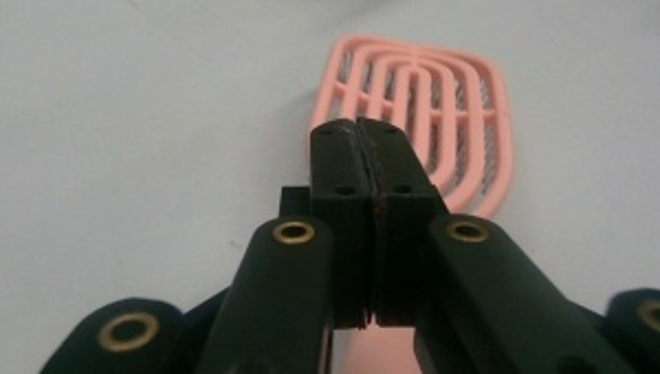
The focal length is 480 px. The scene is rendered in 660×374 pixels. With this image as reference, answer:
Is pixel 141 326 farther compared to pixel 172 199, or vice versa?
pixel 172 199

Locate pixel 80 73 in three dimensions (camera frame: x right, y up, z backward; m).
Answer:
(-0.123, 0.056, -0.234)

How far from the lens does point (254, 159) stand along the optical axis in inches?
8.07

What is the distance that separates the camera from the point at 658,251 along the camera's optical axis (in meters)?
0.190

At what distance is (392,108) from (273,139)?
5.9 centimetres

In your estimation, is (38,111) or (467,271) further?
(38,111)

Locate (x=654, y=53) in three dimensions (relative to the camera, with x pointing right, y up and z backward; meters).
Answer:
(0.197, 0.081, -0.289)

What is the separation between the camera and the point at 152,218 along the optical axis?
0.181 meters

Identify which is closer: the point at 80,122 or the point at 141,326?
the point at 141,326

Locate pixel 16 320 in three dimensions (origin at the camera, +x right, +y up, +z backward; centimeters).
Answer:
(-10.0, -4.2, -15.0)

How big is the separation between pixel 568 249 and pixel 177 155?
0.538 ft

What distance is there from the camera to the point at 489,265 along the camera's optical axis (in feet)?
0.237

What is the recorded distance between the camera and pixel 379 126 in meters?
0.136

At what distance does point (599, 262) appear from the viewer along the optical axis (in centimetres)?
18.3

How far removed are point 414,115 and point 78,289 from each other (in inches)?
5.31

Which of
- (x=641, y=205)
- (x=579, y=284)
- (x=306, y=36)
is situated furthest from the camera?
(x=306, y=36)

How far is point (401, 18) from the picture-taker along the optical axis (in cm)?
29.2

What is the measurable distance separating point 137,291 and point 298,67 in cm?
14.2

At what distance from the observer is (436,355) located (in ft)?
0.262

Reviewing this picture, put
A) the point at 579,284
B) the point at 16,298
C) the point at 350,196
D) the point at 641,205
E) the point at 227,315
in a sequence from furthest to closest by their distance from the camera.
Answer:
the point at 641,205
the point at 579,284
the point at 16,298
the point at 350,196
the point at 227,315

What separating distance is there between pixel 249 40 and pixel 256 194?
11.1 cm

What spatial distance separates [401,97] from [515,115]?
82 mm

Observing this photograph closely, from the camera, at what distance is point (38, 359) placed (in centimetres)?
14.3
